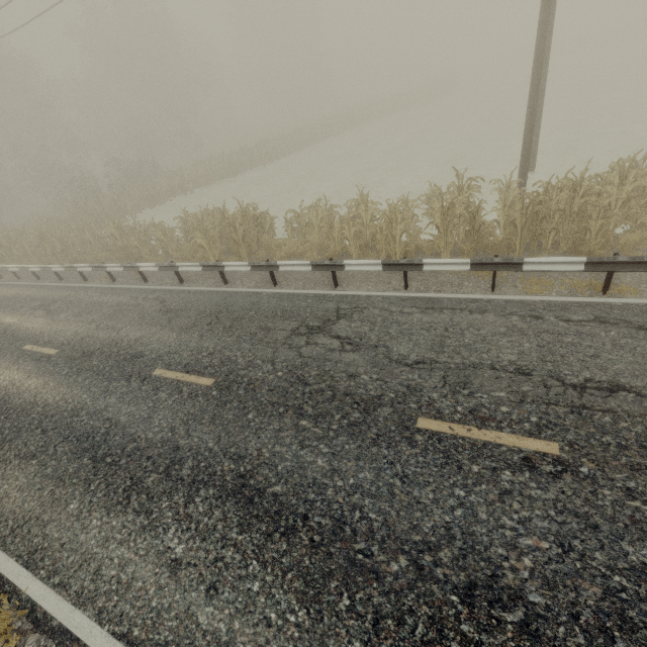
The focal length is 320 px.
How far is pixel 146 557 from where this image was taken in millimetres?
4270

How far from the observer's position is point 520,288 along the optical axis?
23.9 feet

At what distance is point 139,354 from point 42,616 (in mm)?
5095

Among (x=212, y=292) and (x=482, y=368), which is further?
(x=212, y=292)

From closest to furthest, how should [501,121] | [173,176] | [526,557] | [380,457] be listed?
1. [526,557]
2. [380,457]
3. [501,121]
4. [173,176]

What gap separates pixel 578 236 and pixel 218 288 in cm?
996

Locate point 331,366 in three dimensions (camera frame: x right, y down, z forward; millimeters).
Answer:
(147, 832, 6262)

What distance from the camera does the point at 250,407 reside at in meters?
5.86

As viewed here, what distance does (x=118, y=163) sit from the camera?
30.4m

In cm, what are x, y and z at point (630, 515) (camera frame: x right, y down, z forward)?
(328, 204, 345)

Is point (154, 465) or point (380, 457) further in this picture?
point (154, 465)

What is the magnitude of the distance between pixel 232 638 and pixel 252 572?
575mm

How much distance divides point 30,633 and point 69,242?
703 inches

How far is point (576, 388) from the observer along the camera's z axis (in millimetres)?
4758

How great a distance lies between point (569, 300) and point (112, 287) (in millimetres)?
14490

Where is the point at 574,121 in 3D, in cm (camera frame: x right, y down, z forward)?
(1560, -1253, 2009)

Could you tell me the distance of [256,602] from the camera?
3625 millimetres

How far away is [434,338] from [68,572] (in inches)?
263

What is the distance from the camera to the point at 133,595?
156 inches

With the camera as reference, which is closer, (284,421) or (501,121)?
(284,421)

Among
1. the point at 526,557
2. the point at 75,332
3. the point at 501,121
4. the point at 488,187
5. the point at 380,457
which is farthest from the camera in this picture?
the point at 501,121
